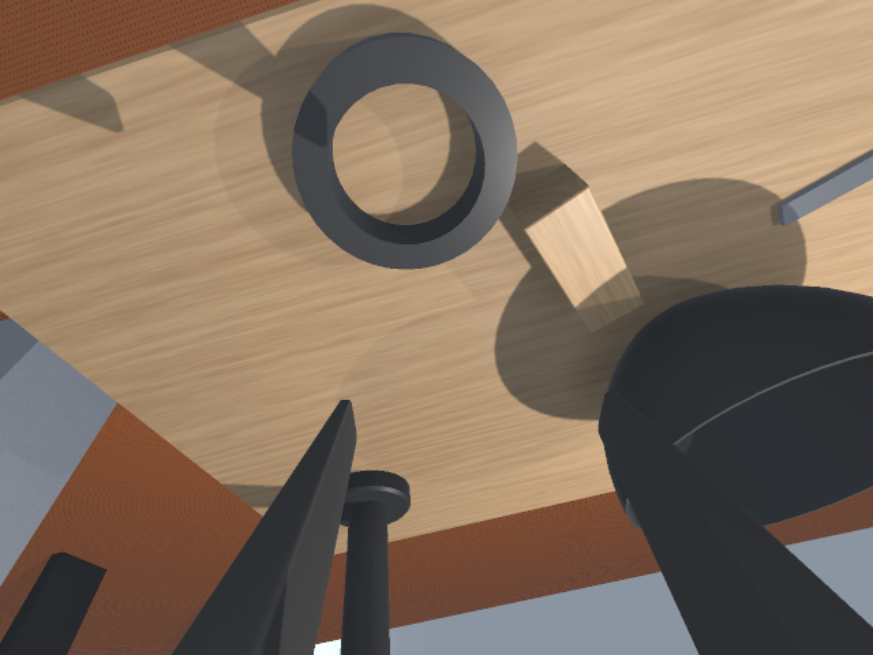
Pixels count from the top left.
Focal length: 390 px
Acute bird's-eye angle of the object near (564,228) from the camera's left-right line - 54 degrees
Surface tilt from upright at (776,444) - 21 degrees
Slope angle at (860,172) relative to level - 1 degree
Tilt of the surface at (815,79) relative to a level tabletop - 0 degrees
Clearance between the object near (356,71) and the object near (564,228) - 1.1 centimetres
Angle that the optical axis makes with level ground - 49 degrees
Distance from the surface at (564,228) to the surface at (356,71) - 12.3 centimetres
